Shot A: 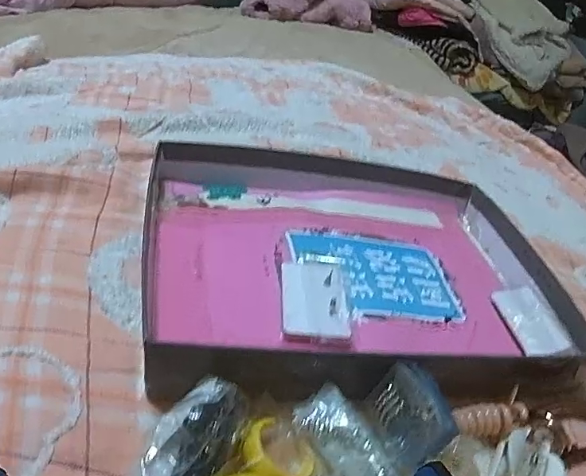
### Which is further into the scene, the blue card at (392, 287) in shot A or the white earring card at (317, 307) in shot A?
the blue card

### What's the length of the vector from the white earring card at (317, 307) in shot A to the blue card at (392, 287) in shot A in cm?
7.6 centimetres

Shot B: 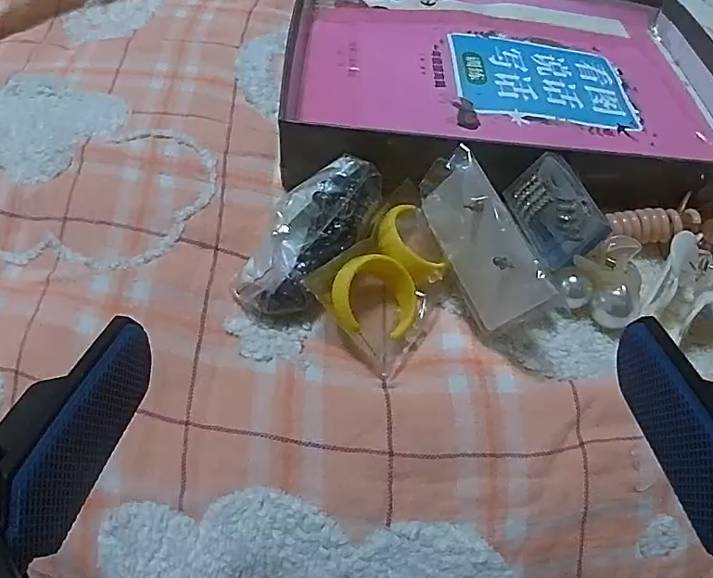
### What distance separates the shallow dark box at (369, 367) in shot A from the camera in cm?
23.5 centimetres

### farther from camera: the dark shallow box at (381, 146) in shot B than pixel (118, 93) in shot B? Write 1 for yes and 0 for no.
0

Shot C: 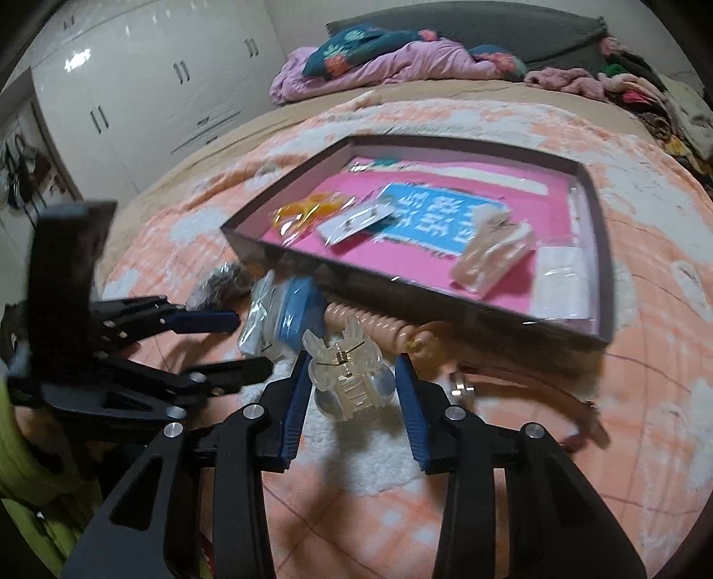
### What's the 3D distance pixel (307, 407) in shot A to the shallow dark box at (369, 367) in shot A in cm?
3.6 centimetres

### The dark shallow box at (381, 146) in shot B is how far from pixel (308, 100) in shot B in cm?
7.8 centimetres

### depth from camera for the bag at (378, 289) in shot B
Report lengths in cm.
23.9 centimetres

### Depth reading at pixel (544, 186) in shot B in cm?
24.2 centimetres

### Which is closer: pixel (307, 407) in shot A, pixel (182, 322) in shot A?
pixel (307, 407) in shot A

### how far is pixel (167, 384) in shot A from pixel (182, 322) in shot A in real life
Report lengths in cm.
5.5 centimetres

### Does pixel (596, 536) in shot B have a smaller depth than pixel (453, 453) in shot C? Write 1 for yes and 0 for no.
0

